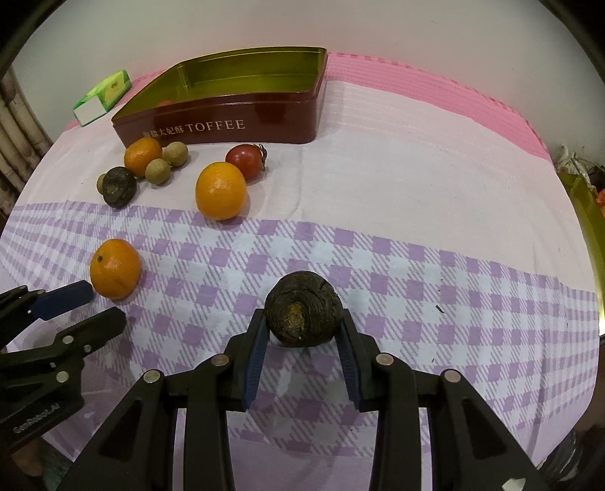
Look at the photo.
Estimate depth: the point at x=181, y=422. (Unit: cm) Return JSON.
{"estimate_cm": 9.7}
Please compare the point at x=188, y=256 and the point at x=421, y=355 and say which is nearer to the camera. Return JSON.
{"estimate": "point at x=421, y=355"}
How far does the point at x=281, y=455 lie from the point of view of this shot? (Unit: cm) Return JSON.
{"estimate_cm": 9.3}
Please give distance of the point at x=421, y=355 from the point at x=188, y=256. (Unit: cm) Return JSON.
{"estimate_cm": 16.0}
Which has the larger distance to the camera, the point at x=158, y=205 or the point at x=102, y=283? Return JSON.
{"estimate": "point at x=158, y=205"}
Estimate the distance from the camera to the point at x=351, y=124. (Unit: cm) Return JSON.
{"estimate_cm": 20.4}
